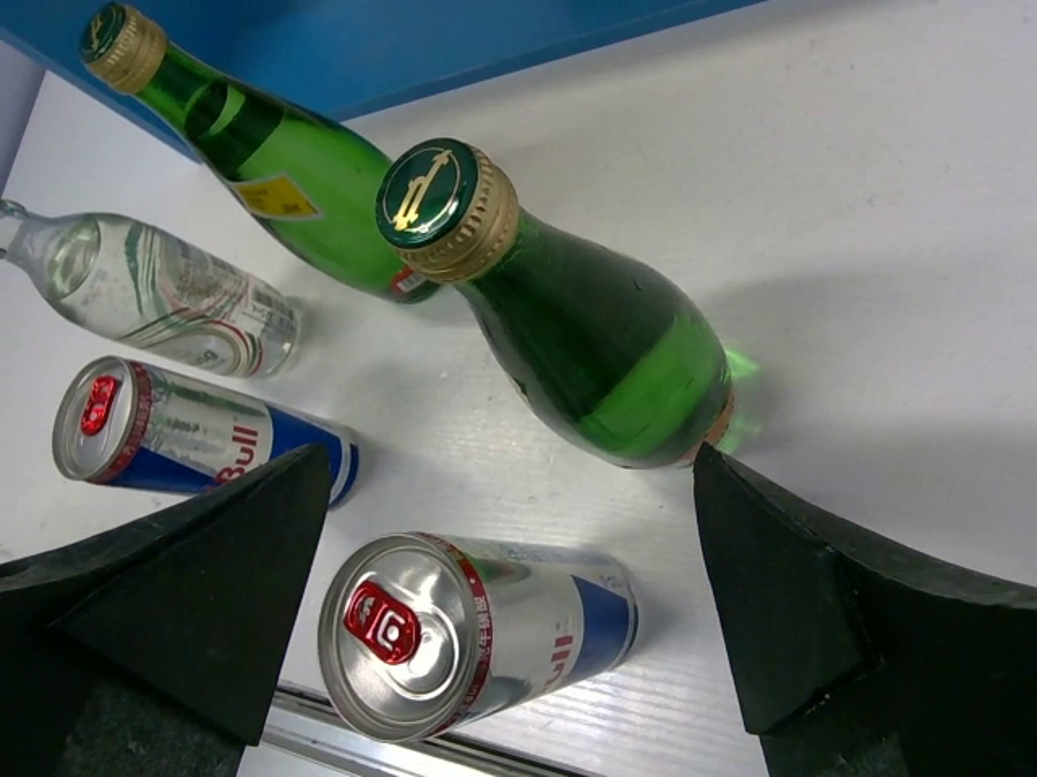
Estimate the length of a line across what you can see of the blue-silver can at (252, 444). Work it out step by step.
Physical size: about 13.9 cm
Edge pixels: (59, 412), (358, 462)
Apparent size = sqrt((358 - 59)^2 + (462 - 412)^2) = 303 px
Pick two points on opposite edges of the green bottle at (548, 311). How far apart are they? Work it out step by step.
Physical size: about 4.2 cm
Edge pixels: (506, 369), (599, 244)
Apparent size = sqrt((599 - 506)^2 + (369 - 244)^2) = 156 px
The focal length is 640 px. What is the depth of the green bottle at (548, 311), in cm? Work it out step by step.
Distance from the camera = focal length * physical size / apparent size = 640 * 4.2 / 156 = 17.2 cm
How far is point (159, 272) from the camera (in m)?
0.325
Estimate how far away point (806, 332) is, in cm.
26.8
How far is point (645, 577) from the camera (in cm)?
27.1
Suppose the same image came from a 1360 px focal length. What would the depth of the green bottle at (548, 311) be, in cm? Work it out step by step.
Distance from the camera = focal length * physical size / apparent size = 1360 * 4.2 / 156 = 36.6 cm
